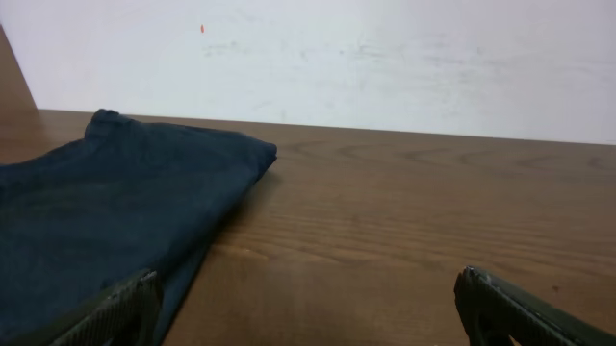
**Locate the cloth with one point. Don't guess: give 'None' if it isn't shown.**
x=106, y=221

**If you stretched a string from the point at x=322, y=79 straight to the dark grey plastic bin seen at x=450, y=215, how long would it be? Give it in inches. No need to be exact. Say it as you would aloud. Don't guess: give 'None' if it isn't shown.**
None

